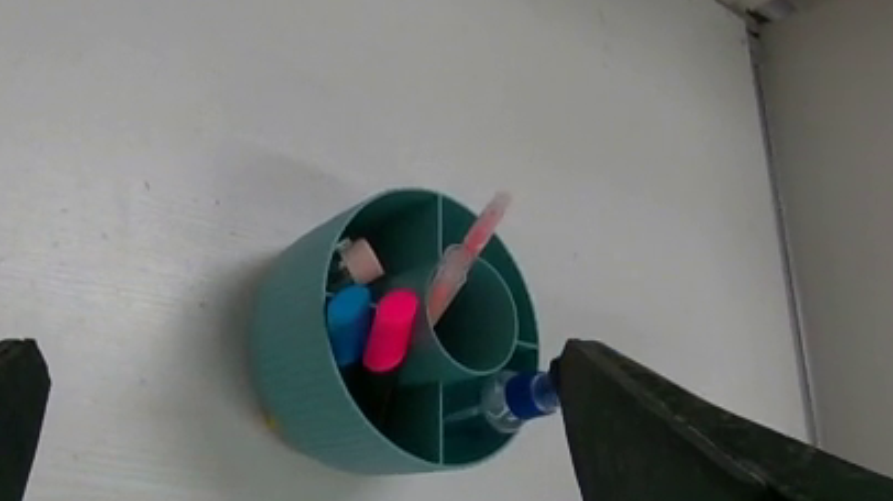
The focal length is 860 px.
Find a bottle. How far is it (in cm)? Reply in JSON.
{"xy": [515, 398], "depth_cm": 41.9}
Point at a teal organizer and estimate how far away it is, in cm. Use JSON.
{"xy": [487, 332], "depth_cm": 45.1}
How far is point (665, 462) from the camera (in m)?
0.100
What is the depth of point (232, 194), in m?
0.508
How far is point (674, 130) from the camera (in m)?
0.816
